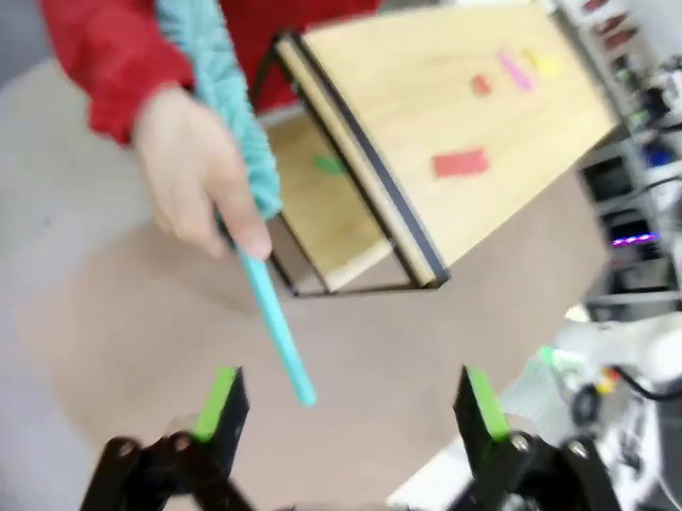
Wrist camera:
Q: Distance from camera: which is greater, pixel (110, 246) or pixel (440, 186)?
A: pixel (110, 246)
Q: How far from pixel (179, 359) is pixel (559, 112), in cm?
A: approx. 57.2 cm
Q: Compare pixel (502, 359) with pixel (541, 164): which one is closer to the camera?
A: pixel (541, 164)
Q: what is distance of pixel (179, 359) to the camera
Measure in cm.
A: approx. 49.9 cm
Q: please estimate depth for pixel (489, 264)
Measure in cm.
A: approx. 72.6 cm
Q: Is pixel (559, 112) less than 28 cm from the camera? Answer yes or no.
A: no
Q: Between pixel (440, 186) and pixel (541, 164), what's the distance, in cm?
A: approx. 13.2 cm
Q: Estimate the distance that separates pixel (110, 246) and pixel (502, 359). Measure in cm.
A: approx. 72.3 cm
